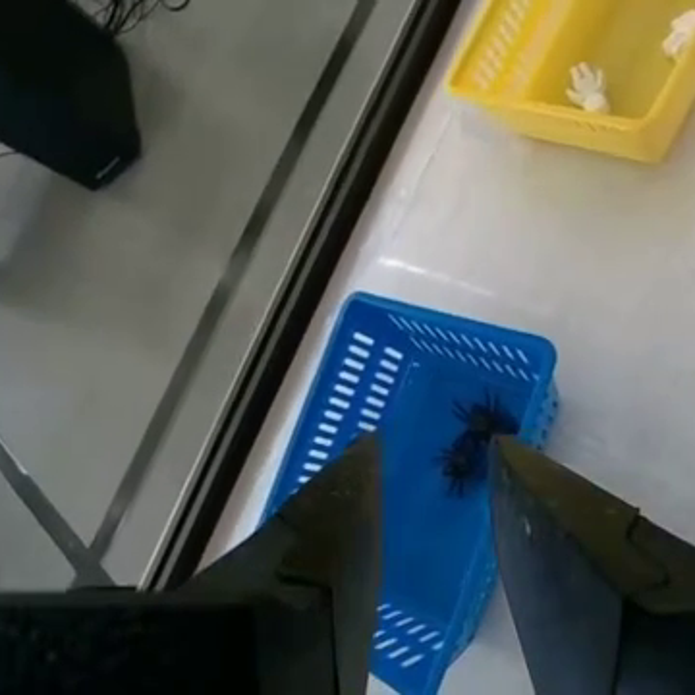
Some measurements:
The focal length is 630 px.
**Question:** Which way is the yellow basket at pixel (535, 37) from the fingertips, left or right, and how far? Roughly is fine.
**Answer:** right 0.07 m

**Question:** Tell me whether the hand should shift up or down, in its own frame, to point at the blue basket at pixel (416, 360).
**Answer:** down

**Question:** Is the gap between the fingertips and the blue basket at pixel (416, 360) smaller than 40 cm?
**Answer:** yes

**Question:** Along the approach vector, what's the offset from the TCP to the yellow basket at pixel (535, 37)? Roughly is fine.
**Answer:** 0.28 m

